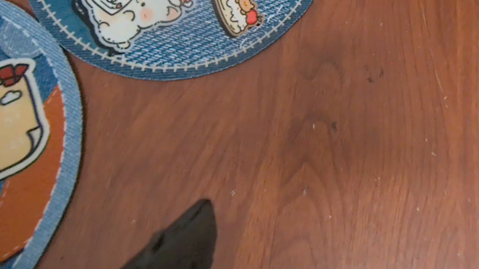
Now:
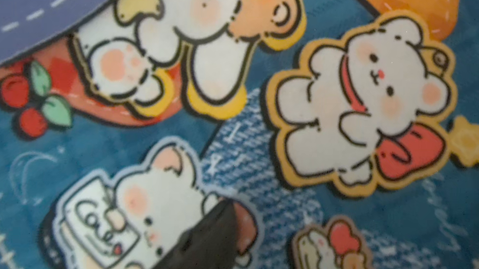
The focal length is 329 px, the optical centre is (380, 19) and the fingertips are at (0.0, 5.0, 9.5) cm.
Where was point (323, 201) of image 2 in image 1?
out of view
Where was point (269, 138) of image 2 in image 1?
out of view
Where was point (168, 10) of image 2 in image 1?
out of view
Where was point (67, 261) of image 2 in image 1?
[88, 13]
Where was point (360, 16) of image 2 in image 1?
out of view
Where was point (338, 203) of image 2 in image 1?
out of view
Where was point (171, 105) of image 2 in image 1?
out of view
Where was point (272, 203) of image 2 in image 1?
out of view
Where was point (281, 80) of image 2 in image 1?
out of view
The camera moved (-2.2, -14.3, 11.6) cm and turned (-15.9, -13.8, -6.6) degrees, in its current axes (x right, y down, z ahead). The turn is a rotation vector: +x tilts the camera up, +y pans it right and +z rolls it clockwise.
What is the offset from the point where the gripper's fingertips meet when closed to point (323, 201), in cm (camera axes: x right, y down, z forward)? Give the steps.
Match in image 1: out of view, so can't triangulate
Estimated depth ~ 9.6 cm
Right of the camera ~ -1.7 cm
Down from the camera ~ 5.0 cm
Offset = (right, down, depth) - fingertips = (-1.7, 5.0, 9.6) - (0.0, 5.0, 9.5) = (-1.7, 0.0, 0.1) cm
Between the fingers? yes
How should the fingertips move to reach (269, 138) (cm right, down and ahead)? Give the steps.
Match in image 1: out of view, so can't triangulate
Estimated depth ~ 9.7 cm
Right of the camera ~ -3.3 cm
Down from the camera ~ 3.3 cm
Offset = (right, down, depth) - fingertips = (-3.3, 3.3, 9.7) - (0.0, 5.0, 9.5) = (-3.3, -1.7, 0.2) cm
Between the fingers? maybe
